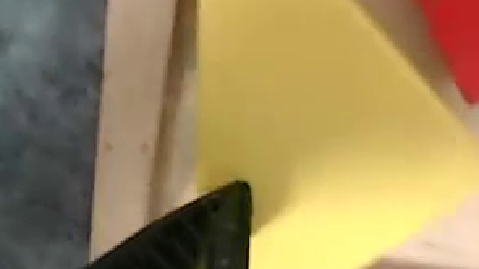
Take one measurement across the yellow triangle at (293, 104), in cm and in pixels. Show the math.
True size ≈ 3.9 cm
Endpoints: (199, 104), (444, 104)
Size in the image = 444 - 199 = 245 px
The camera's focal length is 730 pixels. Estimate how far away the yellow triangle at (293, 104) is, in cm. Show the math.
Depth = focal length * true size / size in the image = 730 * 3.9 / 245 = 11.6 cm
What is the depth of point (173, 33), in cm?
11.8
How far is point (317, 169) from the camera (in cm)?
12.3
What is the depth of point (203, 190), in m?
0.128
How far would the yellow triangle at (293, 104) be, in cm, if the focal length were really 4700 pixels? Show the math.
Depth = focal length * true size / size in the image = 4700 * 3.9 / 245 = 74.8 cm
